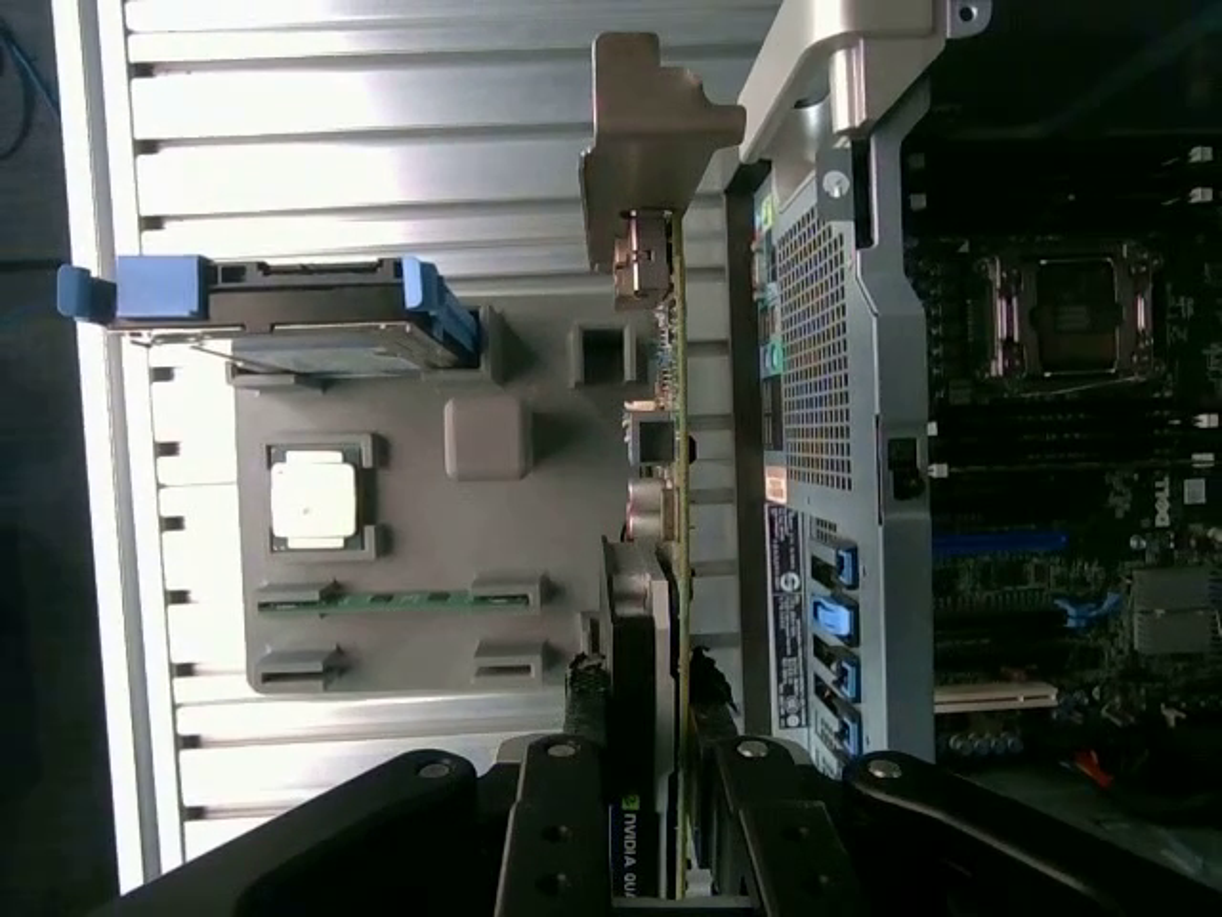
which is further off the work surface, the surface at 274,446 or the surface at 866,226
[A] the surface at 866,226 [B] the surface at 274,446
A
